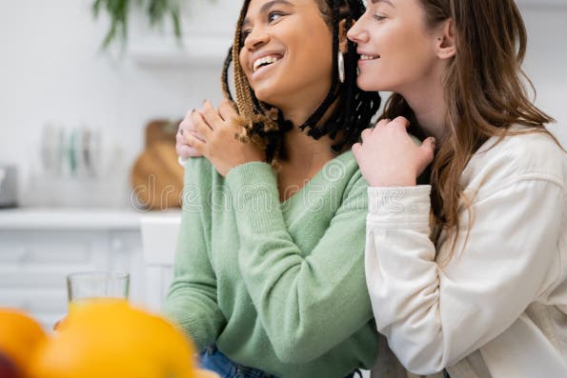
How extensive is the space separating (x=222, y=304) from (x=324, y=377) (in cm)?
22

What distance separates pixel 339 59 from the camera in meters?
1.14

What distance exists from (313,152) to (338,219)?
0.24 m

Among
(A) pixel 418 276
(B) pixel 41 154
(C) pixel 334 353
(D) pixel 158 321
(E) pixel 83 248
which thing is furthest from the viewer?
(B) pixel 41 154

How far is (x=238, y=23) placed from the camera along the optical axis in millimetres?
1201

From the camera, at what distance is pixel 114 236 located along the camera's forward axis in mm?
2386

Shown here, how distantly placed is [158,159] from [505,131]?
6.81 ft

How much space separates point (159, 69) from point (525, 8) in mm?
1844

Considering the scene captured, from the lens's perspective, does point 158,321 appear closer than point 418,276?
Yes

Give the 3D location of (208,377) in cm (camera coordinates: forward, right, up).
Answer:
(58, -7, -18)

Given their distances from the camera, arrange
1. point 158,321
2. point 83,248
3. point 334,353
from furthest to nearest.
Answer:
point 83,248
point 334,353
point 158,321

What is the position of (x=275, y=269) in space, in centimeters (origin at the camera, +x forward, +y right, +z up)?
(89, -1, -12)

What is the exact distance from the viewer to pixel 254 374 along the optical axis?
1.07 meters

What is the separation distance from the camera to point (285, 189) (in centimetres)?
118

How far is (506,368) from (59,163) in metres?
2.45

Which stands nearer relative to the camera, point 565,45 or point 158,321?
point 158,321

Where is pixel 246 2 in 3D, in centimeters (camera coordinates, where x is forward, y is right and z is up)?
(119, -7, 37)

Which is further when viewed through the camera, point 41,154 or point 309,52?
point 41,154

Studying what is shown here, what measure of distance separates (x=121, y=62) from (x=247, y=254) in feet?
7.44

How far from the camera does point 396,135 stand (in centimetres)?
97

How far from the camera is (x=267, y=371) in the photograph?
1.05 meters

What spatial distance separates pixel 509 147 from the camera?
35.8 inches

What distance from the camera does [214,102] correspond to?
3037mm
